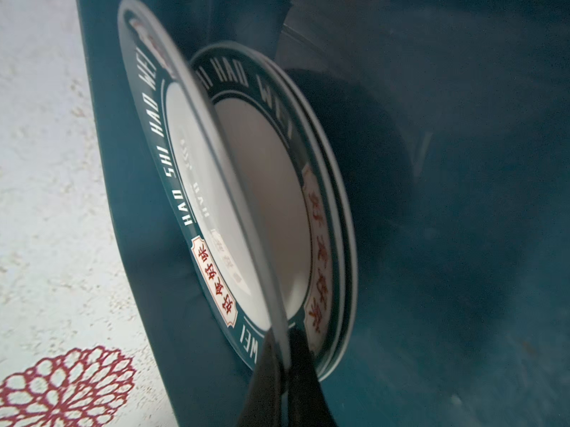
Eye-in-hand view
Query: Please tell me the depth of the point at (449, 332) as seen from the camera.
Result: 8.7 centimeters
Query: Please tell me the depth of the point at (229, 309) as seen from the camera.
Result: 17.7 centimeters
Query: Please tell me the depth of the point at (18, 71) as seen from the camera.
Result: 18.6 centimeters
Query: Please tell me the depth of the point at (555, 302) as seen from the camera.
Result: 6.6 centimeters
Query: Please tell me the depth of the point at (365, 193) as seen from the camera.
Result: 9.9 centimeters
